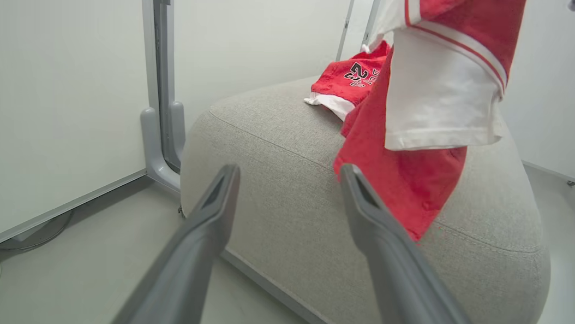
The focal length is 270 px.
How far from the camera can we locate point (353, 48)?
1.384 metres

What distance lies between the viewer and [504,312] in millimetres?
259

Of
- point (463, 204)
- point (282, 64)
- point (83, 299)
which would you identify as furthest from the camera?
point (282, 64)

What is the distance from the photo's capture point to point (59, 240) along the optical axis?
22.87 inches

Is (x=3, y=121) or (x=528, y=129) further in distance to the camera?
(x=528, y=129)

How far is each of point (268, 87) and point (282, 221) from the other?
293 millimetres

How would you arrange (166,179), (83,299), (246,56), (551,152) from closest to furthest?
(83,299), (166,179), (246,56), (551,152)

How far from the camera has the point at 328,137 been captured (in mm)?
378

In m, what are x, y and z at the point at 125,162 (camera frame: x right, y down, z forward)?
(-0.388, -0.001, 0.649)

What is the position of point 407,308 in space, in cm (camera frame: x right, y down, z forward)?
(2.5, 3.0, 5.4)

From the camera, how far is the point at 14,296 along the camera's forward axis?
1.539 ft

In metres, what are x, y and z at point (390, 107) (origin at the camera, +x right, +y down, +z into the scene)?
(0.106, -0.056, 0.268)

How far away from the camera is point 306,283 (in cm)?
38.9

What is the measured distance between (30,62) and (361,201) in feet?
1.903

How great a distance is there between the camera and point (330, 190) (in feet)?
1.090

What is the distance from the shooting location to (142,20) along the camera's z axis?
54.3 centimetres

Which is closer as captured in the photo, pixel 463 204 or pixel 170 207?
pixel 463 204

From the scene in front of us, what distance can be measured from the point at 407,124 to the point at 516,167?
280 mm

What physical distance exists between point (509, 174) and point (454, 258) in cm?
19.1

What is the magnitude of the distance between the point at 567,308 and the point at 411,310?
35.12 inches

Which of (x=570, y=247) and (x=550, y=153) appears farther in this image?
(x=550, y=153)

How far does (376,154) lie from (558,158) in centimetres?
145.0

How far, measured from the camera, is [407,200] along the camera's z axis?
0.943 feet
